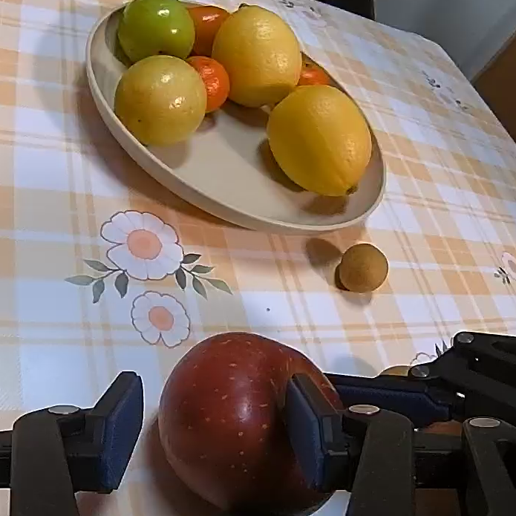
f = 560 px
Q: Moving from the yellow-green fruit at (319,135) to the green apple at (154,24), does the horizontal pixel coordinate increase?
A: No
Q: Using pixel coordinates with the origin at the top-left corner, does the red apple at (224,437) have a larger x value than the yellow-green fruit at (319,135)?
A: No
